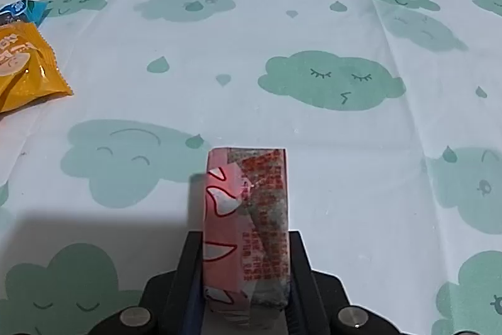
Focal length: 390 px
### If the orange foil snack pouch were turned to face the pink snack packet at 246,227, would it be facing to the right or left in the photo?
Right.

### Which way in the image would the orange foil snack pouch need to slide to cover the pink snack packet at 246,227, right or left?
Right.

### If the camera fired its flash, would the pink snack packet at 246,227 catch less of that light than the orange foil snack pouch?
No.

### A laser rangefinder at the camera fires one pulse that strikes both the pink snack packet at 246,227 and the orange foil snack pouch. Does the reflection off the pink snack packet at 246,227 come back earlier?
Yes.

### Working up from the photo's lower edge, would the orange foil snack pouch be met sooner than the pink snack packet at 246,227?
No.

